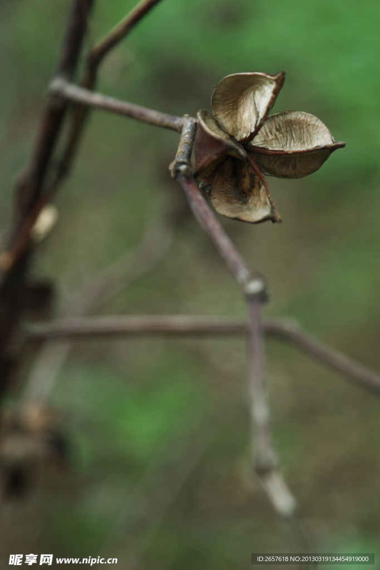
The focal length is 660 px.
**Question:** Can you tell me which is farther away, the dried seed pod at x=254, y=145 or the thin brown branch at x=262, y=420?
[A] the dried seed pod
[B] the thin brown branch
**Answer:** A

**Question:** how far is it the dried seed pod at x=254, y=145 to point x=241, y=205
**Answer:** 0.9 in.

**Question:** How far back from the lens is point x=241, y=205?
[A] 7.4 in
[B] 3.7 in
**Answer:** A

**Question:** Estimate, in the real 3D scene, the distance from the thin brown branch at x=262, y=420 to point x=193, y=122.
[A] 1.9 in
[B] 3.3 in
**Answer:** B

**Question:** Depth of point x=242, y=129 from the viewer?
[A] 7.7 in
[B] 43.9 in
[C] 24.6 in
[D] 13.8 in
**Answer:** A

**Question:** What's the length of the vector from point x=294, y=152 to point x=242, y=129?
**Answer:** 0.7 in.

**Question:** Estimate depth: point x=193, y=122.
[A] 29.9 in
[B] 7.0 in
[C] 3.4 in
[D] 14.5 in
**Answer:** B

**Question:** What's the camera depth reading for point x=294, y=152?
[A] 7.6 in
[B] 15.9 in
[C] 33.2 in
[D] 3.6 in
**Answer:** A

